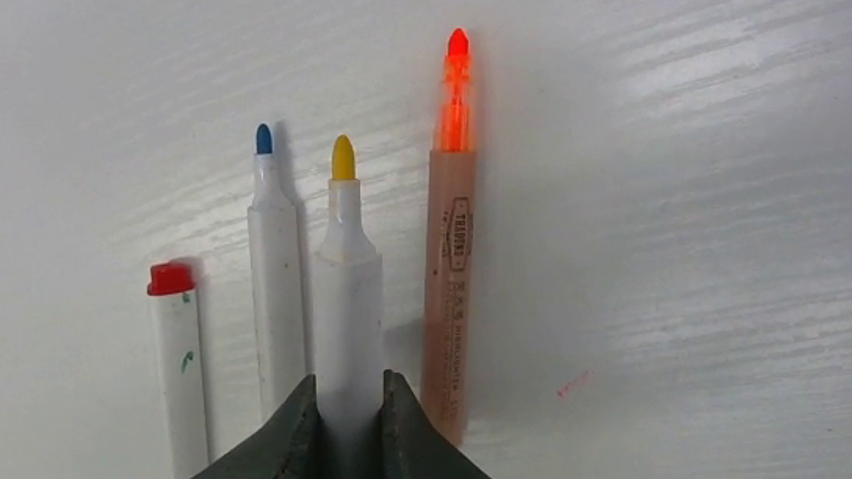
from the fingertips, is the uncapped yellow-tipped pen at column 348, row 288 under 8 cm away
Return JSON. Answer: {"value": true}
